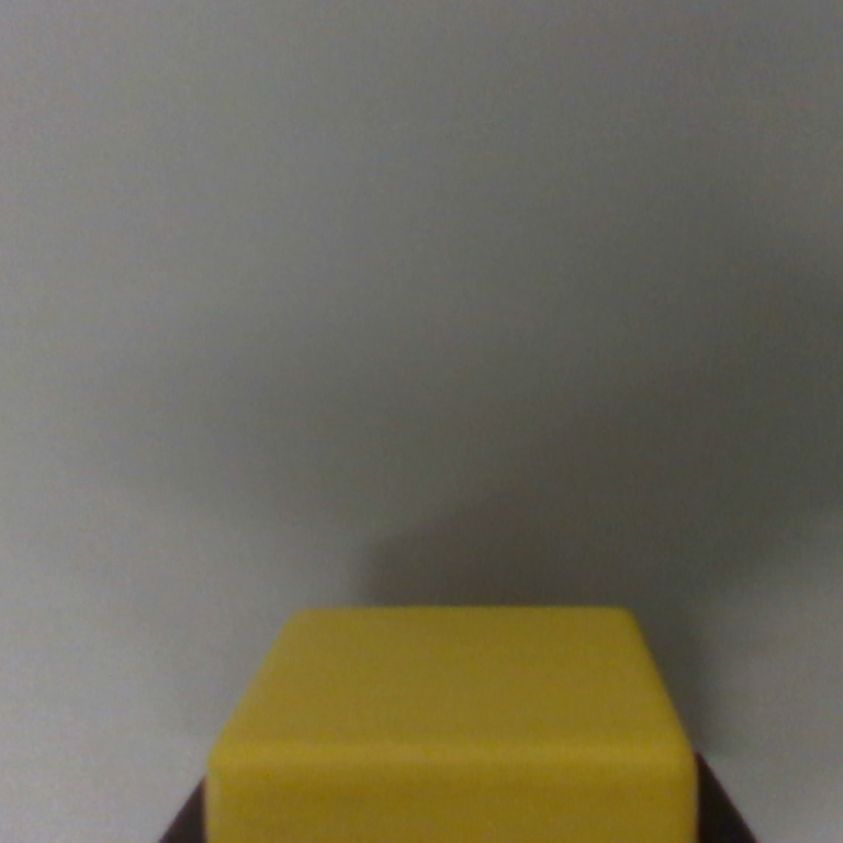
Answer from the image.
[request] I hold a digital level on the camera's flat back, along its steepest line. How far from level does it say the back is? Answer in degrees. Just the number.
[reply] 10
